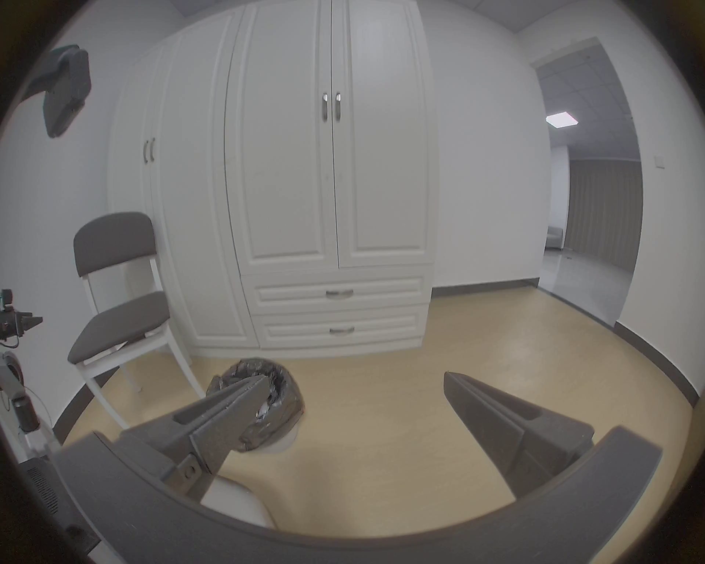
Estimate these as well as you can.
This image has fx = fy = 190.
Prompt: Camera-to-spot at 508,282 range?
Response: 1.546m.

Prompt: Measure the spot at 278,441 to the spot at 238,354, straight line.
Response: 0.539m.

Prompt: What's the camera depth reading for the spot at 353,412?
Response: 0.609m.

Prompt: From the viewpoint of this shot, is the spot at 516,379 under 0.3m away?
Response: No.

